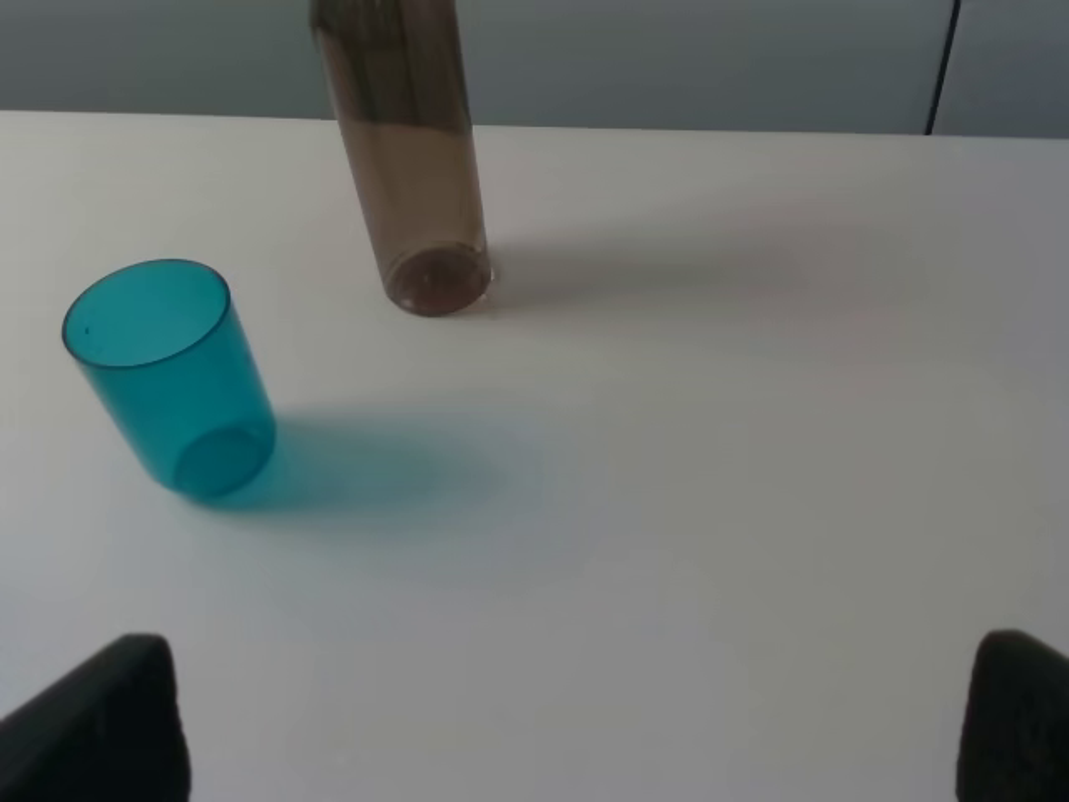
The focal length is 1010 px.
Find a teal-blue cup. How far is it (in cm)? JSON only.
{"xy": [154, 335], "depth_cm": 45.0}
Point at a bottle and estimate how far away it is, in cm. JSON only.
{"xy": [391, 50], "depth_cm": 42.8}
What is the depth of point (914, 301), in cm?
52.4
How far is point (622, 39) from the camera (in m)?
0.74
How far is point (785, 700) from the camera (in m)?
0.38
